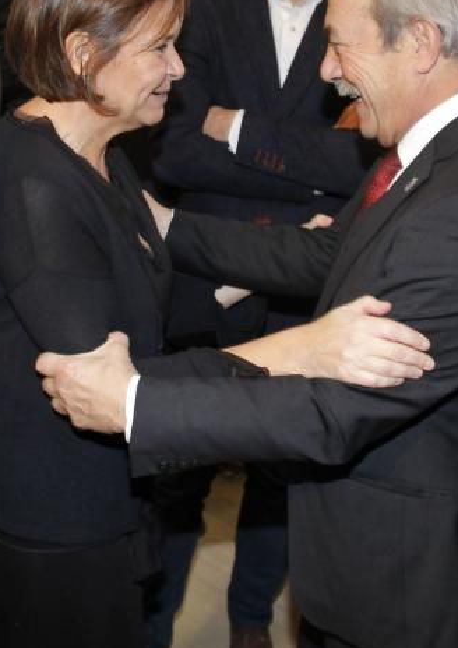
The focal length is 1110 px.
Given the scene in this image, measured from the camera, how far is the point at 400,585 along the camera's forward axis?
1.94m

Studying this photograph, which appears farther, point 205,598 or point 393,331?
point 205,598

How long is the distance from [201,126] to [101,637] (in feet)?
4.61

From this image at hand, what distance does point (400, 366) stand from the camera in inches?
67.8

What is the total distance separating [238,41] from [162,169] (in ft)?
1.31

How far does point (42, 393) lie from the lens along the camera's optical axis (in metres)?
1.91

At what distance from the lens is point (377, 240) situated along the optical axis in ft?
6.01

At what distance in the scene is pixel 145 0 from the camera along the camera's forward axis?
6.16ft

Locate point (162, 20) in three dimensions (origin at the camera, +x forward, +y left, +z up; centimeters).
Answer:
(193, 12, 53)

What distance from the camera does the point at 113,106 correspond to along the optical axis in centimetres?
194

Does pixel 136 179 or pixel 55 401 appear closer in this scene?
pixel 55 401

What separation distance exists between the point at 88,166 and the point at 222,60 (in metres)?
1.18

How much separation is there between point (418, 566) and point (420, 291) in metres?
0.51

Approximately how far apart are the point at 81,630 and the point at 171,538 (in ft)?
3.52

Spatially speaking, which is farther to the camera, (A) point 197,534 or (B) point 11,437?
(A) point 197,534

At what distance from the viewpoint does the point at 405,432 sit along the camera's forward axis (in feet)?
6.15

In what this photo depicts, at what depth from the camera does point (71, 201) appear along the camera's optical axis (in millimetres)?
1804

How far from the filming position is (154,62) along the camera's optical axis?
1950mm

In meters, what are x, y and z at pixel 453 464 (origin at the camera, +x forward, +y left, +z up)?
(1.87, -0.38, -0.24)

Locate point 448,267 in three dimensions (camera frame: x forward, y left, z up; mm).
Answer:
(1688, -337, 87)

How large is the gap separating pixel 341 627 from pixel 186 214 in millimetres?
1013

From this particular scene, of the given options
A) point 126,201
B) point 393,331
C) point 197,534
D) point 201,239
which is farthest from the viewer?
point 197,534

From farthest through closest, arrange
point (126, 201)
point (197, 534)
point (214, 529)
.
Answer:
1. point (214, 529)
2. point (197, 534)
3. point (126, 201)
